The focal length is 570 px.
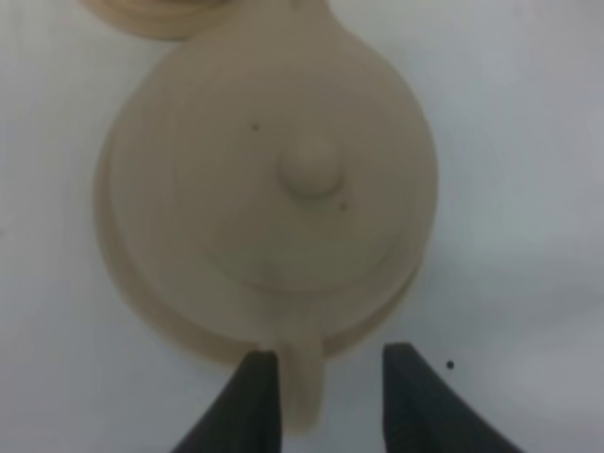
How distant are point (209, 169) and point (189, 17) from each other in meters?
0.057

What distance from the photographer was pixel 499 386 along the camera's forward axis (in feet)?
0.743

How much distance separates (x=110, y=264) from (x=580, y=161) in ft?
0.623

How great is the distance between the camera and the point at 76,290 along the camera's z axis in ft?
0.640

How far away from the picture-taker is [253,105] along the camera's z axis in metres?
0.192

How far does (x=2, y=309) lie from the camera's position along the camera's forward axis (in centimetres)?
18.9

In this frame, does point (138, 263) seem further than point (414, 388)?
Yes

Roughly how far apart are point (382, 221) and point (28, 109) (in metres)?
0.126

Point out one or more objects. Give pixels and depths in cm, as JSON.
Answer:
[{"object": "loop handle", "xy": [302, 377], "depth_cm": 20.1}]

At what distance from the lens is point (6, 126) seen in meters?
0.193

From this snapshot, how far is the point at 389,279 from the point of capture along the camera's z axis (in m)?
0.206

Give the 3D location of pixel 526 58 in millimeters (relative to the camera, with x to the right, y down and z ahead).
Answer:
(91, -69, 238)

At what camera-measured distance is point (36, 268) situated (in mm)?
193

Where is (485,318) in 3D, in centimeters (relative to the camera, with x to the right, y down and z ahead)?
(7.1, 3.6, 22.7)

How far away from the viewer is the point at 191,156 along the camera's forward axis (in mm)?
188

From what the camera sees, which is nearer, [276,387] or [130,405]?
[276,387]

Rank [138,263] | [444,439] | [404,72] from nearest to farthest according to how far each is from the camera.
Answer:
[444,439]
[138,263]
[404,72]
